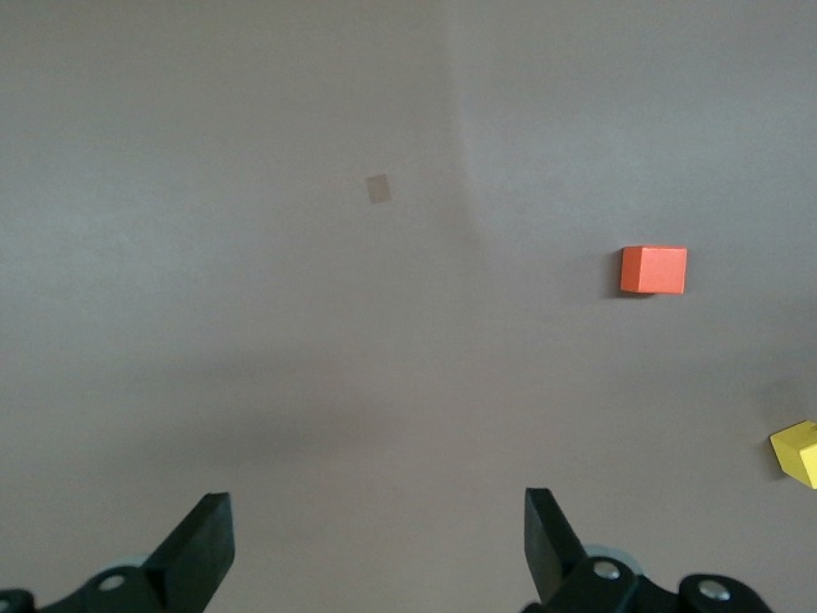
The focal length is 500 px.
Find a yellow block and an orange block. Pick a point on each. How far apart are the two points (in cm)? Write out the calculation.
Yellow block: pixel (798, 450), depth ≈ 54.5 cm
Orange block: pixel (654, 268), depth ≈ 51.6 cm
Difference in the image plane ≈ 26.5 cm
Depth difference = 54.5 − 51.6 = 2.9 cm
Straight-line distance = √(difference in the image plane² + depth difference²) = √(26.5² + 2.9²) = 26.7 cm
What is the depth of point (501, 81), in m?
0.538
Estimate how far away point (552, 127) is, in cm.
54.4
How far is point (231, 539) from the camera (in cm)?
15.4
